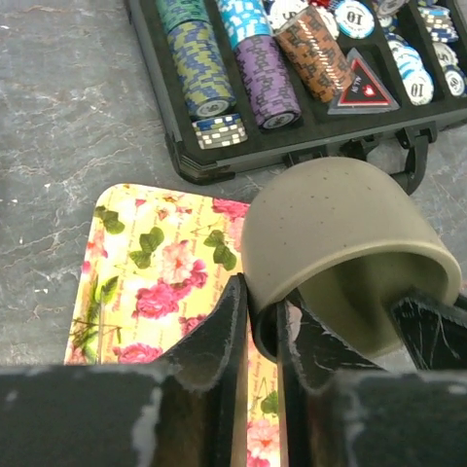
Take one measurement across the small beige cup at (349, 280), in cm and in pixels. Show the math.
Real size: about 7.3 cm
Endpoints: (270, 182), (400, 343)
Size in the image = sqrt((400 - 270)^2 + (343 - 182)^2) = 207 px
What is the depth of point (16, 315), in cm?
31.0
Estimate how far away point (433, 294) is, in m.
0.14
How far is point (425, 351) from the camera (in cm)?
13.9
